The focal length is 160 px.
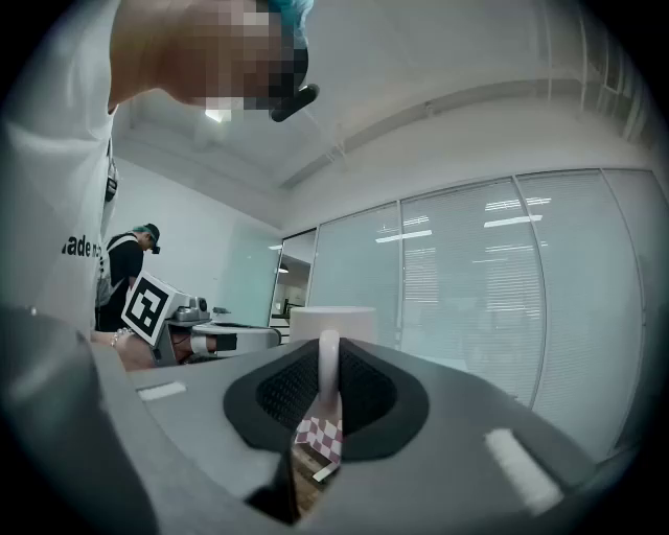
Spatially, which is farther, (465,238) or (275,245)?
(275,245)

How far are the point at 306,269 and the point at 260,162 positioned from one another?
2240 millimetres

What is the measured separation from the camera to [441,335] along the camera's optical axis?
105.6 cm

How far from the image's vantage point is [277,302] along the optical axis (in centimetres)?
283.1

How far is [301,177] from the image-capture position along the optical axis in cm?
300.4

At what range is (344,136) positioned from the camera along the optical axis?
1887 millimetres

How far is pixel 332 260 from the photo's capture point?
78.80 inches

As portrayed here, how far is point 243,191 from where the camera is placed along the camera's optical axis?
8.157ft

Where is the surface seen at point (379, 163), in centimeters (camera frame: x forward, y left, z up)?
(189.5, -61.8, 139.9)

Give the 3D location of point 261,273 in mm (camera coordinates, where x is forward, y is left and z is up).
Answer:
(2672, 1302, -133)

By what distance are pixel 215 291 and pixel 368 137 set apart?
3.336 metres

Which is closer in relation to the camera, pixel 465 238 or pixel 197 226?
pixel 465 238

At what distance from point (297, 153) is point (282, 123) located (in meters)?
0.570

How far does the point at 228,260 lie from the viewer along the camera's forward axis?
2225 millimetres

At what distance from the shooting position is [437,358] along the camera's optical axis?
1019 mm

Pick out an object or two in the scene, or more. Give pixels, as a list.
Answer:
- white handle (329, 369)

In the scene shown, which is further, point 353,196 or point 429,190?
point 353,196

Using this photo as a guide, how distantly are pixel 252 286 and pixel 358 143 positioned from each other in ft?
9.742
